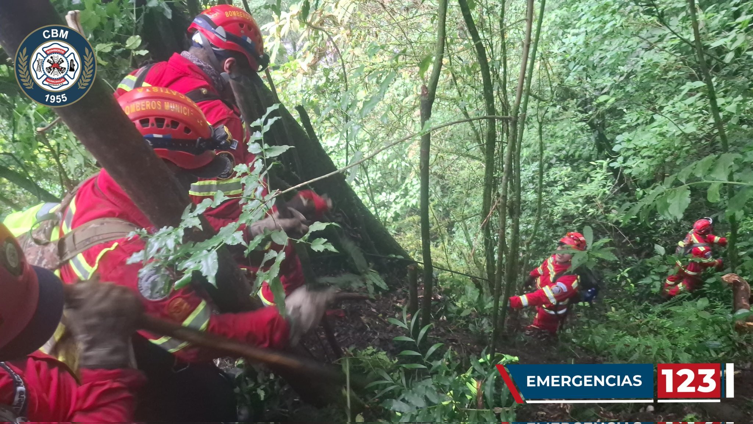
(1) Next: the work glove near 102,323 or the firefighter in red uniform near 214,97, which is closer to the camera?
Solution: work glove
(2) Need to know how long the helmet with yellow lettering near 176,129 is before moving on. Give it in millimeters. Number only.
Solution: 303
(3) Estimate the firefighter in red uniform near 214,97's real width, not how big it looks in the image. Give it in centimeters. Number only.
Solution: 48.7
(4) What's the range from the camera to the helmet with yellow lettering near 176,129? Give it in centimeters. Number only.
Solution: 119.6
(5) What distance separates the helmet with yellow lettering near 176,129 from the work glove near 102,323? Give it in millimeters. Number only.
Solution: 484
